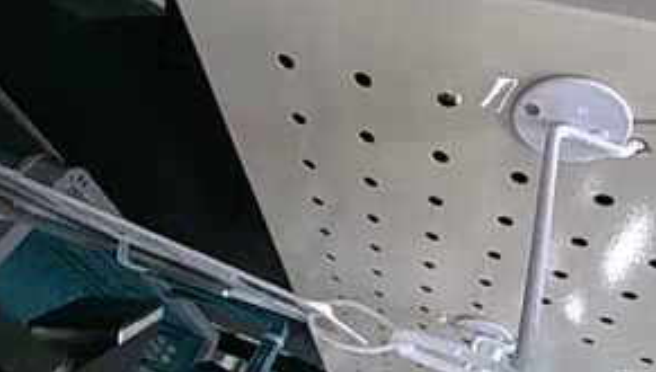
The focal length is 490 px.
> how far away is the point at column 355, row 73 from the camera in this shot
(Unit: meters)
0.163 meters.
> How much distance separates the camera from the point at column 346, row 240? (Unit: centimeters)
26.3 centimeters.
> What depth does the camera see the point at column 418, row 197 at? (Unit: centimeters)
20.4 centimeters.
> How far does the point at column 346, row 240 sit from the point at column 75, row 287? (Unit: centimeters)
40.1 centimeters.
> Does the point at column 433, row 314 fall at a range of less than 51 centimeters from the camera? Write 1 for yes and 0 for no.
1
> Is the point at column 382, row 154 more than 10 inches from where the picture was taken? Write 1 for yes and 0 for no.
0
